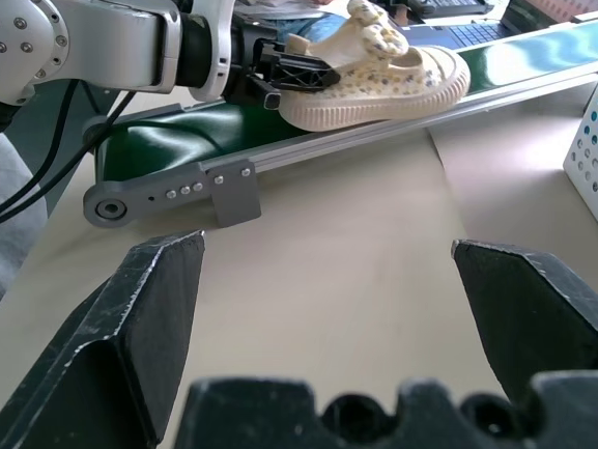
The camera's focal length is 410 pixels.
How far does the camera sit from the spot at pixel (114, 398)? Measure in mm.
Somewhere near 62 millimeters.
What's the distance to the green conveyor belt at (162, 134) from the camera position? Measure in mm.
Maybe 313 millimeters.
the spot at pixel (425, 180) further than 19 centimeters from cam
Yes.
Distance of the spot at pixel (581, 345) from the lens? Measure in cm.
Depth: 6.1 centimeters.
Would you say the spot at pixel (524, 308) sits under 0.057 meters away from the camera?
No.
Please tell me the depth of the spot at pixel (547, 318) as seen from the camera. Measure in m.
About 0.068 meters from the camera.
